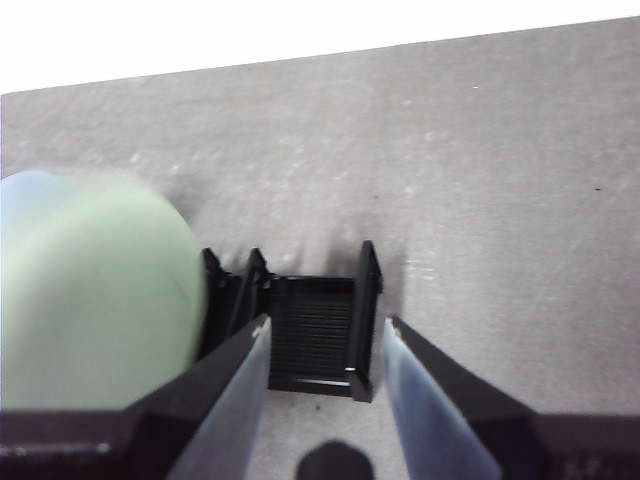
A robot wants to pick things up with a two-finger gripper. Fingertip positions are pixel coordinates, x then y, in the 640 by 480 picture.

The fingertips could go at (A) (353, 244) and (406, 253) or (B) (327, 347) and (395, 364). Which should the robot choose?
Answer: B

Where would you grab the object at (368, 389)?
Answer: [[345, 315], [383, 319]]

